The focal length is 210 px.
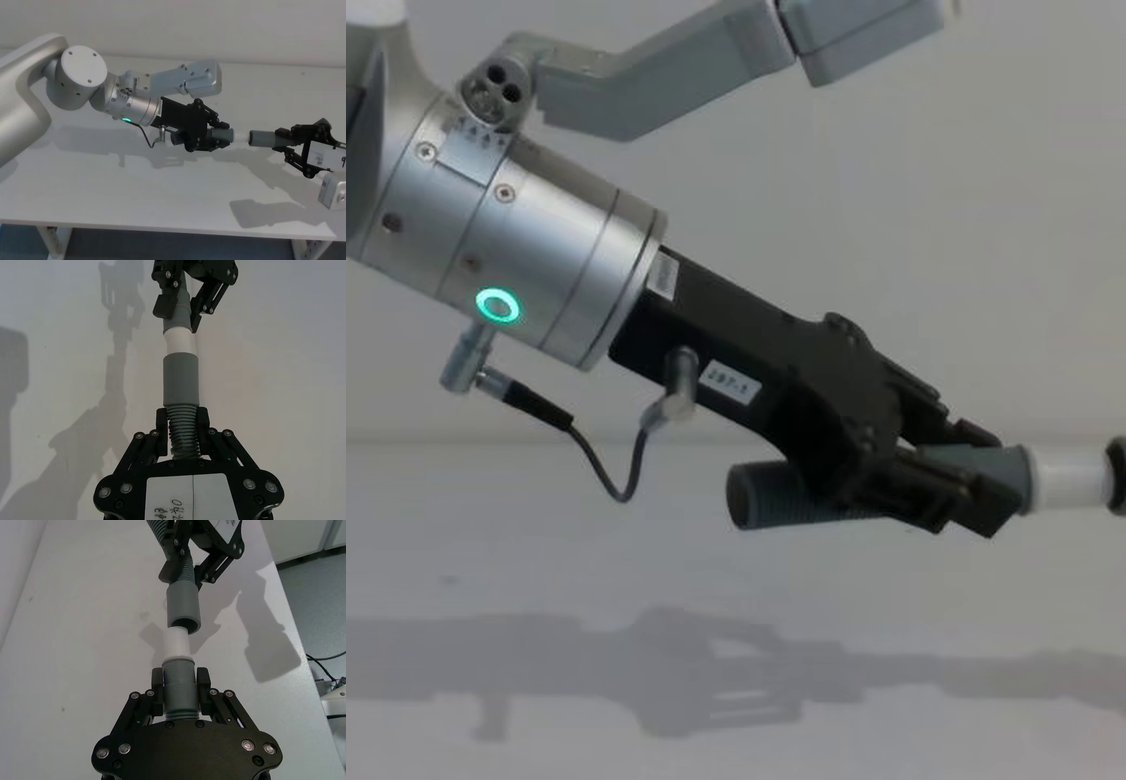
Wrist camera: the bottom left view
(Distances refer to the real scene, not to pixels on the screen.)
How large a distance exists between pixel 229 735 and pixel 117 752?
60mm

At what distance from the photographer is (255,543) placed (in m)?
0.36

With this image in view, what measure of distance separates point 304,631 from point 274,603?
109.2 cm

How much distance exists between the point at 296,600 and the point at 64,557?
1312mm

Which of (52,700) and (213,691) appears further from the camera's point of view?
(52,700)

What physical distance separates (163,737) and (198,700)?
50mm

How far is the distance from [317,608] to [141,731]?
146.2 cm

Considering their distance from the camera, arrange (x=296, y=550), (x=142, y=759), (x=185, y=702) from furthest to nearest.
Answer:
(x=296, y=550) > (x=185, y=702) > (x=142, y=759)

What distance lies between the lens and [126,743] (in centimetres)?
11.2

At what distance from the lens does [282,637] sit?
27.5cm

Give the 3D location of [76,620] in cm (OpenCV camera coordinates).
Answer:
(-17.1, -5.4, 37.8)

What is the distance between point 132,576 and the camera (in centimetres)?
39.2

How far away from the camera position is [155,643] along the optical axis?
0.31m

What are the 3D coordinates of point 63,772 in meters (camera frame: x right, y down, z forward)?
(-0.136, 0.152, 0.263)

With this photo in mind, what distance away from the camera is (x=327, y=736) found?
8.53 inches

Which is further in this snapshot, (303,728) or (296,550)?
(296,550)

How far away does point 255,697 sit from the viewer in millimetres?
249

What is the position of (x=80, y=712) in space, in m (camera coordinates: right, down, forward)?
(-0.127, 0.086, 0.294)

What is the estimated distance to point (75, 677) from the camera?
12.73 inches

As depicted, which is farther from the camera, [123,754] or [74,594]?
[74,594]

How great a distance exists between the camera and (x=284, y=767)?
213 millimetres

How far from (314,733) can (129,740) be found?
20.7cm

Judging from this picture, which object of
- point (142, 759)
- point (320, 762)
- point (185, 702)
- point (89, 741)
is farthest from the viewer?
point (89, 741)
